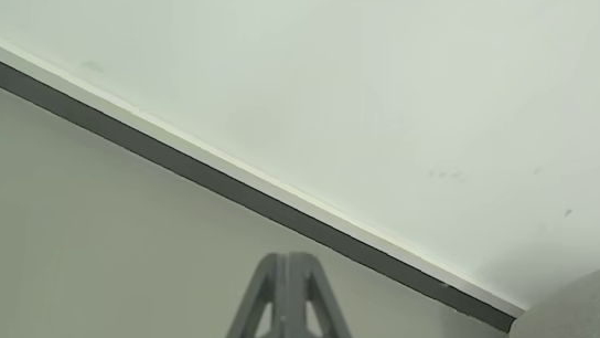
point-to-point distance pixel (x=180, y=21)–pixel (x=218, y=129) (centimetres): 15.1
measured depth of pixel (x=218, y=129) (centimetres): 75.8
pixel (x=180, y=21) distance to camera (centimetres): 68.0
viewer distance to pixel (x=400, y=303) (centimetres): 84.4
lens-to-pixel (x=75, y=185) distance (centimetres): 69.3
pixel (x=49, y=136) camera depth (centimetres): 73.0
depth to pixel (x=320, y=50) (centimetres): 68.3
pixel (x=400, y=303) distance from pixel (x=75, y=185) (centimetres): 51.8
